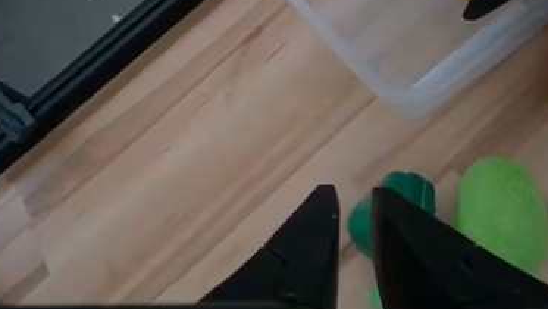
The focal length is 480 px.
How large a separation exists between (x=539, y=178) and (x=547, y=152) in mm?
18

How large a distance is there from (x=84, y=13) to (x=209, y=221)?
5.556ft

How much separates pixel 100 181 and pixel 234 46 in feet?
0.483

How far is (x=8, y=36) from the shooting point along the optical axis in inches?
73.71

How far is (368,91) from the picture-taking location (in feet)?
1.088

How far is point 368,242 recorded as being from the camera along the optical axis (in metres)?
0.263

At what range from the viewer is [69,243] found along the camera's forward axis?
365 mm

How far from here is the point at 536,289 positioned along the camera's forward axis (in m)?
0.060

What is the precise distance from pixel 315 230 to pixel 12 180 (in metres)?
0.390

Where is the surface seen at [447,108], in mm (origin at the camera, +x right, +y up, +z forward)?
(116, 31, 309)

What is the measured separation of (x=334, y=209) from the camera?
9.3 cm

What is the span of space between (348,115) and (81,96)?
0.743ft

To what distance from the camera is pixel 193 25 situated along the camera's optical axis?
406 millimetres

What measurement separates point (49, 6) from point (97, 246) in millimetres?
1793

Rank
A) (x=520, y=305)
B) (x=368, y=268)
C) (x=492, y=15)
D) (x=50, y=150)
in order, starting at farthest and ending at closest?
(x=50, y=150)
(x=492, y=15)
(x=368, y=268)
(x=520, y=305)

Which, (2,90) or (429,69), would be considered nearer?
(429,69)

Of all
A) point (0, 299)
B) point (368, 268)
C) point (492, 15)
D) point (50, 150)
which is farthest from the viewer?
point (50, 150)

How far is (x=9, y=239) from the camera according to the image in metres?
0.383

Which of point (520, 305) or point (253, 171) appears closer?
point (520, 305)

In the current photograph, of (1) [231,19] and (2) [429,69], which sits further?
(1) [231,19]

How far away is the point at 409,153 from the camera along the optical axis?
0.306m

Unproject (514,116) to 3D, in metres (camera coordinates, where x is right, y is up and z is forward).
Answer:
(0.154, 0.024, 0.291)

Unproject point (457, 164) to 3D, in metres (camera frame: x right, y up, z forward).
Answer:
(0.116, -0.006, 0.293)
